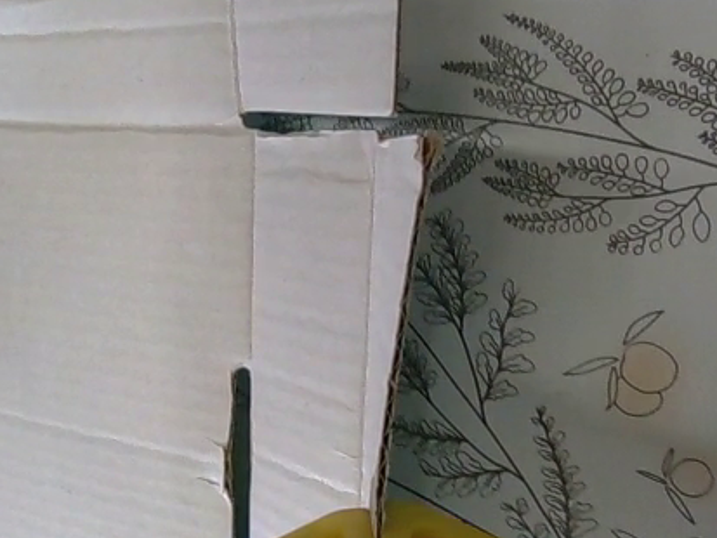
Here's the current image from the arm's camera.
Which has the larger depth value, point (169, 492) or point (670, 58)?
point (169, 492)

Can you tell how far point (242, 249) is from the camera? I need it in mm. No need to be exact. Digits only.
124

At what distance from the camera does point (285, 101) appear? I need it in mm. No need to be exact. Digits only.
115

